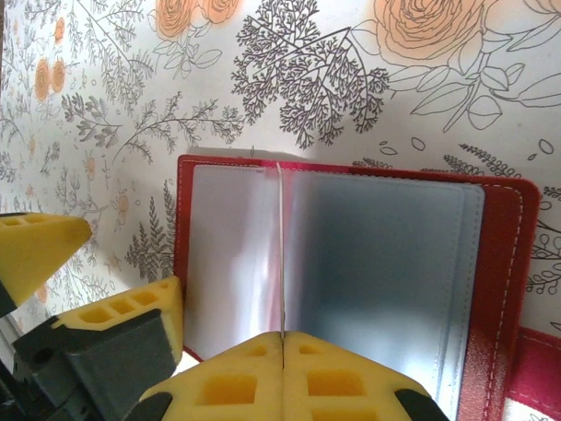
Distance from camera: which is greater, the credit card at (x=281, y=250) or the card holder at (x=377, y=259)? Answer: credit card
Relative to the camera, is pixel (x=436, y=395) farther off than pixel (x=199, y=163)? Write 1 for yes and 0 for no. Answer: 0
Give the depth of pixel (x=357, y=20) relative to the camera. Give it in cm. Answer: 13.2
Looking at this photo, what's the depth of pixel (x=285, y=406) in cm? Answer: 6.0
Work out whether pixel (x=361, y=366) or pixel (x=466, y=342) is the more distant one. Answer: pixel (x=466, y=342)
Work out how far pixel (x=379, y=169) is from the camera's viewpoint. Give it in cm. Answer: 12.7
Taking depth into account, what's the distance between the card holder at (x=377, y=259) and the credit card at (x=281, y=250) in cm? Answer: 3.9
